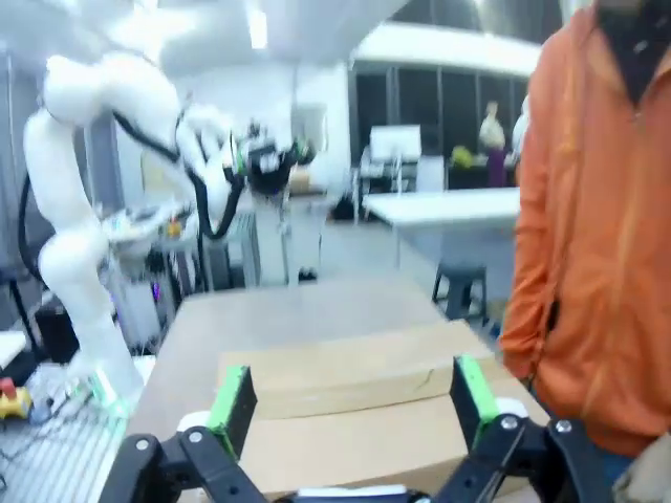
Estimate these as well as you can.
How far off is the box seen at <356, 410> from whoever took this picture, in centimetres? 37.4 cm.
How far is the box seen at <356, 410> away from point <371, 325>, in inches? 15.2 in.
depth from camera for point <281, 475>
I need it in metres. 0.293 m.
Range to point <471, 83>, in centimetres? 472.6 cm.
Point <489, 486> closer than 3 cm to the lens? No.
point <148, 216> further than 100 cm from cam Yes.
